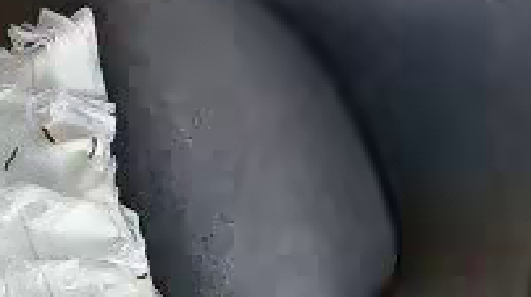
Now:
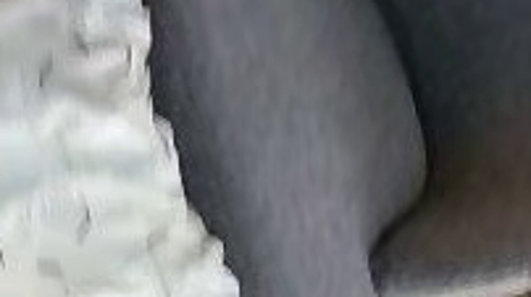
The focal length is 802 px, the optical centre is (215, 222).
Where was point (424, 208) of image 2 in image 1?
[395, 293]
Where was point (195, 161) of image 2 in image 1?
[162, 248]
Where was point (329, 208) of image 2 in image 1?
[299, 292]
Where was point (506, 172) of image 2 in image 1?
[475, 252]
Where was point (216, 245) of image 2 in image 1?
out of view
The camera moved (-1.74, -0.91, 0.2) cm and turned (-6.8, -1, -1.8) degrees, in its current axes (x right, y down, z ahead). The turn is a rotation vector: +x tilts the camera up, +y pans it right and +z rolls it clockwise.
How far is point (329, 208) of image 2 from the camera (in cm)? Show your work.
Match in image 1: (299, 292)
Lens distortion: small
Without the rotation = (299, 292) rotated by (6.8, 1, 1.8) degrees = (312, 200)
Disparity in x = 312 - 329 = -17 px
Pixels from centre = 312 - 215 = 97 px
Depth = (focal length × move right - pixels from centre × move ahead) / disparity = (802 × (-1.74) - 97 × 0.2) / (-17) = (-1395.48 - 19.4) / (-17) = -1414.88 / (-17) = 83.2 cm
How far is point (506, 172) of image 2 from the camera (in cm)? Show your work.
Match in image 1: (475, 252)
Lens distortion: small
Without the rotation = (475, 252) rotated by (6.8, 1, 1.8) degrees = (492, 165)
Disparity in x = 492 - 506 = -14 px
Pixels from centre = 492 - 215 = 277 px
Depth = (focal length × move right - pixels from centre × move ahead) / disparity = (802 × (-1.74) - 277 × 0.2) / (-14) = (-1395.48 - 55.4) / (-14) = -1450.88 / (-14) = 103.6 cm
